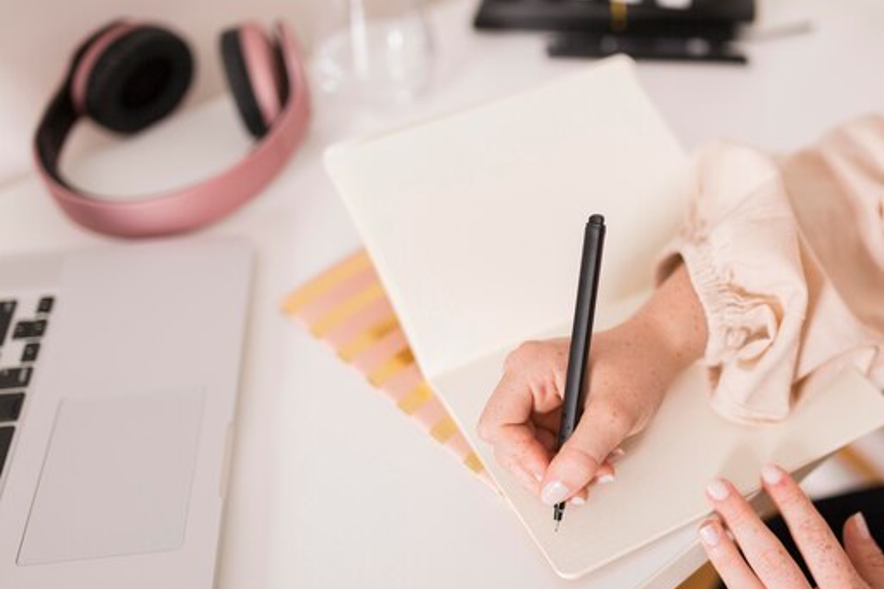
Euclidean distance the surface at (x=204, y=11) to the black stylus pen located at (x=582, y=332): 389mm
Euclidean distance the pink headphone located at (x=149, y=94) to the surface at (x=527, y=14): 242mm
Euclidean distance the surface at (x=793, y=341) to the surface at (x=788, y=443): 49mm
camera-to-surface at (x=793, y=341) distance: 582mm
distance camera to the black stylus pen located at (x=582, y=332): 546mm
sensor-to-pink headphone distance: 748mm
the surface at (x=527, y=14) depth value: 815mm
